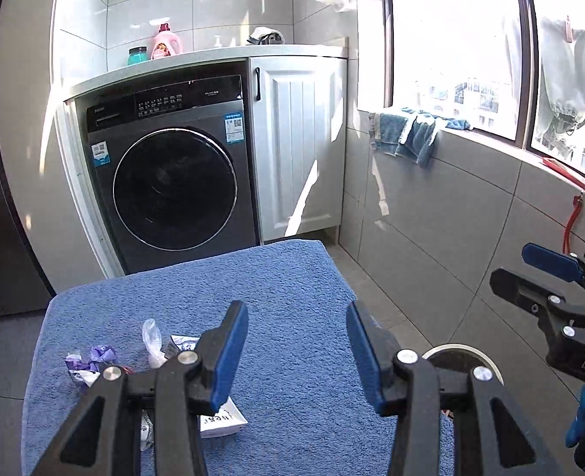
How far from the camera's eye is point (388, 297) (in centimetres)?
102.7

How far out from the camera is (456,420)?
5.9 centimetres

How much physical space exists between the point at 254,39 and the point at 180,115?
0.707 m

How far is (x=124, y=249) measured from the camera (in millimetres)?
927

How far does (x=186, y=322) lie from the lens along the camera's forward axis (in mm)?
367

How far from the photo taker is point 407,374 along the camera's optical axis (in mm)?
69

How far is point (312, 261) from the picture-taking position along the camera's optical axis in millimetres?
478

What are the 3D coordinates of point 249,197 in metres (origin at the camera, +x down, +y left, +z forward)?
(-0.159, 0.169, 1.019)

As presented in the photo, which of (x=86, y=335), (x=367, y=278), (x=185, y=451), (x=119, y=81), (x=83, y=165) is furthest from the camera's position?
(x=367, y=278)

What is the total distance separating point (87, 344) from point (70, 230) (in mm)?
691

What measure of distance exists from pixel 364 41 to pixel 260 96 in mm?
466

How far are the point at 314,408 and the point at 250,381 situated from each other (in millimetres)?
85

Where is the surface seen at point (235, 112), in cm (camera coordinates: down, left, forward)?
(-44.1, 20.2, 84.4)

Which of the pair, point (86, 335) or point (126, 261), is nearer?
point (86, 335)

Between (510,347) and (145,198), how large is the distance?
4.110ft

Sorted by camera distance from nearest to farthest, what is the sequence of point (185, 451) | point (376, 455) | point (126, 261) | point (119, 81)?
point (185, 451), point (376, 455), point (119, 81), point (126, 261)

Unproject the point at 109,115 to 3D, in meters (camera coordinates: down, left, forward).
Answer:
(-0.418, 0.633, 0.681)

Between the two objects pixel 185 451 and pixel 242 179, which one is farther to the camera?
pixel 242 179

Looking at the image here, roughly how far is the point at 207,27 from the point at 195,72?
2.307ft

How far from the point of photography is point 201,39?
1.103m

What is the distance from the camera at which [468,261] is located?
61.1 cm

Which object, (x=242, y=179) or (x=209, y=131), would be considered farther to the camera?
(x=242, y=179)

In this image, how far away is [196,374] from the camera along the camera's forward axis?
7.2 centimetres
